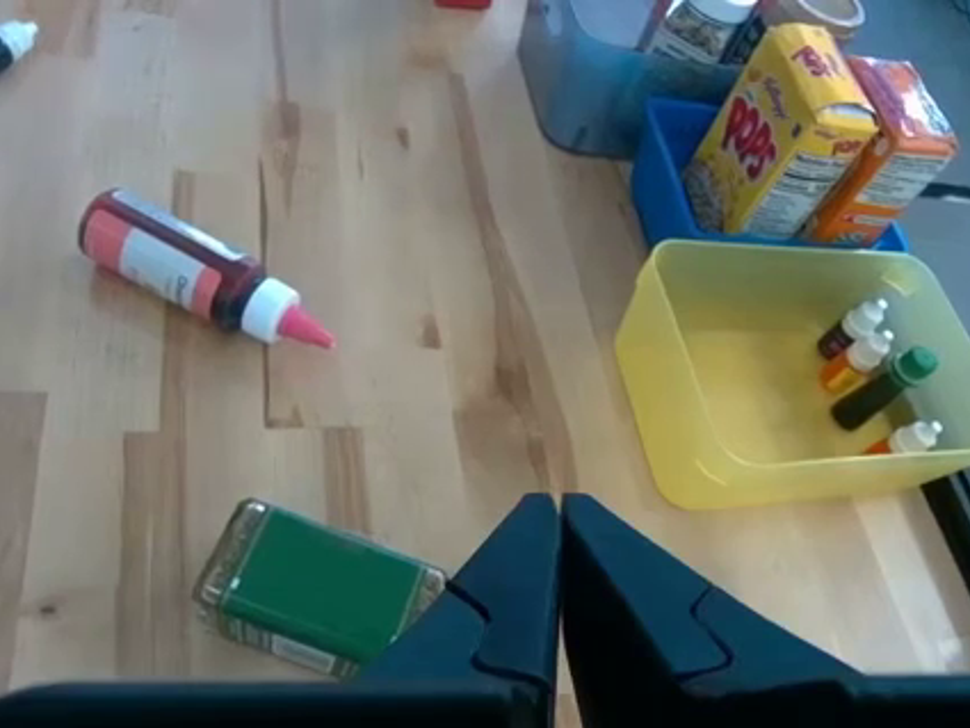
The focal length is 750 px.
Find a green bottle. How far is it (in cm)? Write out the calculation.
Pixel: (909, 368)
Edge pixels: (838, 420), (932, 352)
Span in the image = √((932 - 838)² + (420 - 352)²) = 116 px
Actual span ≈ 6.4 cm
Depth = focal length × actual span / span in the image = 750 × 6.4 / 116 = 41.4 cm
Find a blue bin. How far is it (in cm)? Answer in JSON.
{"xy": [676, 122], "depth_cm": 45.4}
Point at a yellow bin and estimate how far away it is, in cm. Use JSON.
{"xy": [738, 304], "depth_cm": 42.2}
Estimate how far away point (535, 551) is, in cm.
8.4
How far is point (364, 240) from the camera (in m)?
0.401
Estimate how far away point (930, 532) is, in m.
0.409
